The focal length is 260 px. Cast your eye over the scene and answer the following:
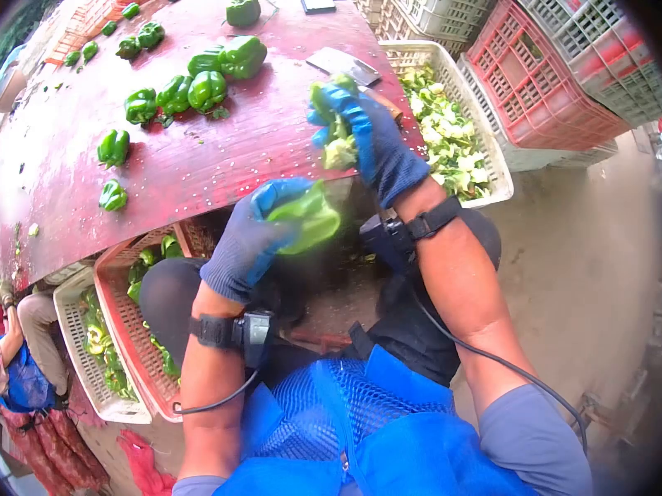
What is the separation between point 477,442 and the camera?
167 mm

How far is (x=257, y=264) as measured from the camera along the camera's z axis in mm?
257

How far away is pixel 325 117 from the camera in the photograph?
0.28 meters

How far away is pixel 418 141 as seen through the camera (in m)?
0.44

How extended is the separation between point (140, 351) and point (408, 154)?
0.80 m

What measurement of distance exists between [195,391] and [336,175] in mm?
386

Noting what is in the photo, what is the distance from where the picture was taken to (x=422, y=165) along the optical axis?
0.837 feet

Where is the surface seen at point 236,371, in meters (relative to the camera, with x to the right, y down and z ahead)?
(-0.113, 0.150, 0.267)

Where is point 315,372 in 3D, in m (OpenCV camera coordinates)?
(-0.018, 0.158, 0.297)

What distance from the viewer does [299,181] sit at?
295mm

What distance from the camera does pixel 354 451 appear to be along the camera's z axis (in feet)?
0.58

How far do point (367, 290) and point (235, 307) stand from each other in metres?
0.55

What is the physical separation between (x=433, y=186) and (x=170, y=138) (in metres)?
0.52

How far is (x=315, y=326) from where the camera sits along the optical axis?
0.77 metres

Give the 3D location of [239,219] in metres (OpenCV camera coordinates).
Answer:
(-0.098, -0.031, 0.260)

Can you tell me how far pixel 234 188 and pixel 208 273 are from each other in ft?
0.76

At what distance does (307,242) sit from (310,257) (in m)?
0.47

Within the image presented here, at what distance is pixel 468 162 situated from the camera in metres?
0.55

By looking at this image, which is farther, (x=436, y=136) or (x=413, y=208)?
(x=436, y=136)
